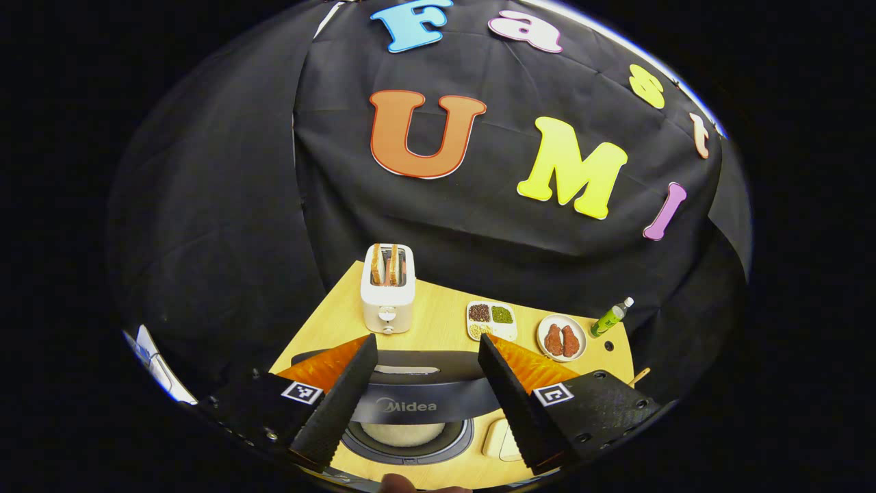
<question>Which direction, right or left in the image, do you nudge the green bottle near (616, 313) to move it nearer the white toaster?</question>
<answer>left</answer>
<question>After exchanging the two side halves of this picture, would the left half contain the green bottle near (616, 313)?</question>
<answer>yes</answer>
